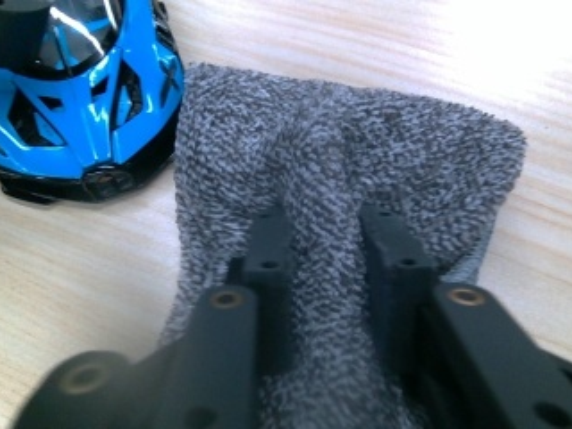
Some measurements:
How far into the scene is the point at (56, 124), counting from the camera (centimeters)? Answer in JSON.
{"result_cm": 11.3}
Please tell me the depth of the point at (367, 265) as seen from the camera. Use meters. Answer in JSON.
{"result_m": 0.084}
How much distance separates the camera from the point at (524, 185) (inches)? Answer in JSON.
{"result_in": 5.1}
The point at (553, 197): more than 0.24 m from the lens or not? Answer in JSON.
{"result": false}
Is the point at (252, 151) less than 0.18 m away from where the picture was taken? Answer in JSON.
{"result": true}
